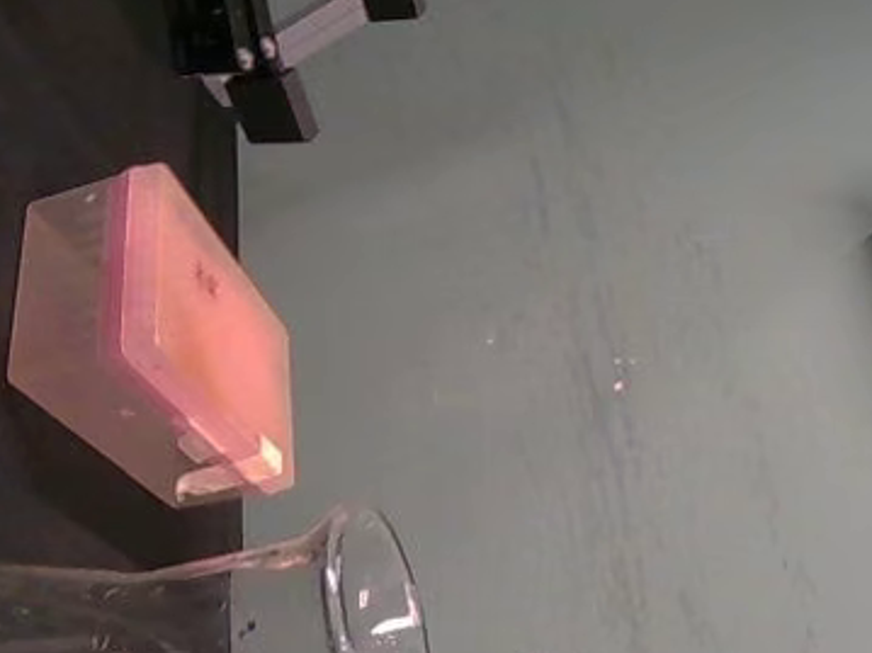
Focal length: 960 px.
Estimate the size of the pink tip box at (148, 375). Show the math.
Real size ≈ 12.9 cm
Opposite edges: (138, 167), (155, 494)
Apparent size = √((155 − 138)² + (494 − 167)²) = 327 px
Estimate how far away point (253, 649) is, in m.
0.143
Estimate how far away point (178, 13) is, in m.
0.226
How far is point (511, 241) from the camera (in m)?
0.982
